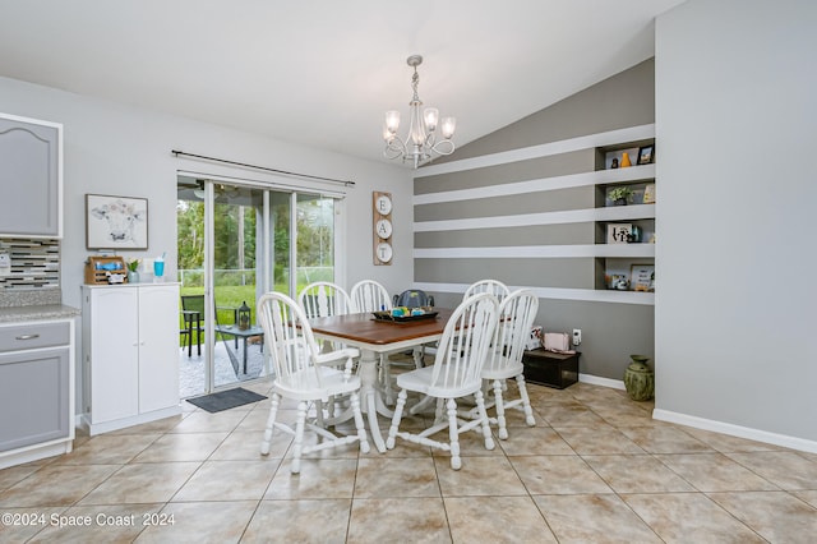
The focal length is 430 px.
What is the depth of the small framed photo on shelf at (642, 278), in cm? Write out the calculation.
Edge pixels: (642, 264), (642, 292)
True size ≈ 25.7 cm
Size in pixels = 292 - 264 = 28 px
Depth = focal length * true size / size in pixels = 430 * 25.7 / 28 = 394.7 cm
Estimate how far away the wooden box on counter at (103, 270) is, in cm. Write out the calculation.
Edge pixels: (84, 270), (127, 270)
True size ≈ 31.2 cm
Size in pixels = 127 - 84 = 43 px
Depth = focal length * true size / size in pixels = 430 * 31.2 / 43 = 312.0 cm
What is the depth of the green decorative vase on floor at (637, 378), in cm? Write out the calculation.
Edge pixels: (639, 354), (638, 401)
True size ≈ 39.5 cm
Size in pixels = sqrt((639 - 638)^2 + (401 - 354)^2) = 47 px
Depth = focal length * true size / size in pixels = 430 * 39.5 / 47 = 361.4 cm
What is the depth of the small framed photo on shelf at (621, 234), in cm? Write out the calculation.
Edge pixels: (606, 232), (633, 232)
True size ≈ 25.4 cm
Size in pixels = 633 - 606 = 27 px
Depth = focal length * true size / size in pixels = 430 * 25.4 / 27 = 404.5 cm
